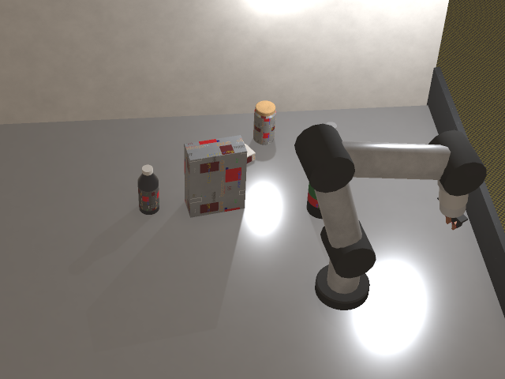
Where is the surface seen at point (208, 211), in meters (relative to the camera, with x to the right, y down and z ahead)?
(-0.124, 0.061, 2.972)

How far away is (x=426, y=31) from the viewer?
322.6 centimetres

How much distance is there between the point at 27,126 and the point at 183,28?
575 millimetres

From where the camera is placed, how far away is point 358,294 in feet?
8.999

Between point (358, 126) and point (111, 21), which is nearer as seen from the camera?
point (111, 21)

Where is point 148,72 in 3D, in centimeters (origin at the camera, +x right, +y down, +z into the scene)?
(-31.8, -35.9, 321.8)

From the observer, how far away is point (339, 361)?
8.623ft

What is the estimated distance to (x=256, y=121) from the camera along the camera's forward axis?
10.343ft

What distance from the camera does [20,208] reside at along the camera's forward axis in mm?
2975

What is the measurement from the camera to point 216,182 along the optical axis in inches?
114.29

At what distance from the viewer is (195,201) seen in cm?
293.1

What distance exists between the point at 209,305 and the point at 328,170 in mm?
578

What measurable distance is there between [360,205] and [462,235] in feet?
0.984

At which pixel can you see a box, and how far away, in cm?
[215, 175], 288.3 cm

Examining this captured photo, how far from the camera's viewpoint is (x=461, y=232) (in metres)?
2.966

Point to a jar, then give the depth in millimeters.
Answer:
(264, 122), 3136 millimeters

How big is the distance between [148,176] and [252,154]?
37.7 centimetres

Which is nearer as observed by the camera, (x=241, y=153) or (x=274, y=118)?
(x=241, y=153)

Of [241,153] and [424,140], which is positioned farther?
[424,140]
